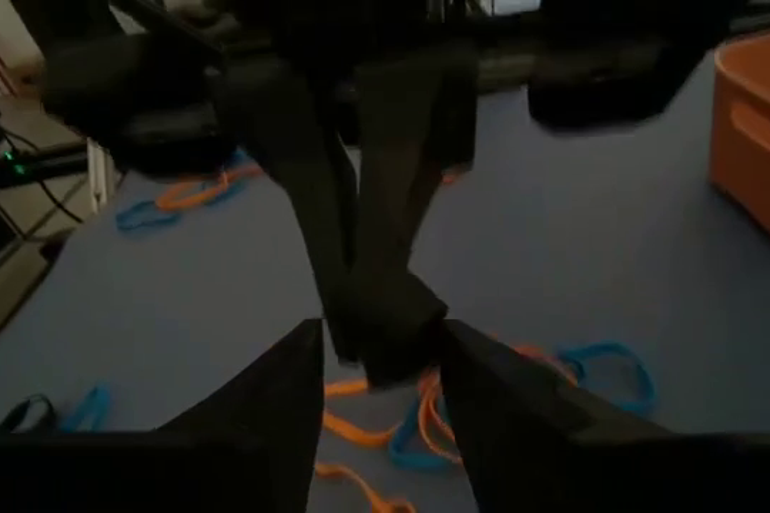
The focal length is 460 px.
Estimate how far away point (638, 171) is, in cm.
33.4
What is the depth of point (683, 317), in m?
0.24
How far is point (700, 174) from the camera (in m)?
0.32
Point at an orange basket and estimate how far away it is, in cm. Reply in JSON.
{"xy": [742, 118], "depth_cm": 25.7}
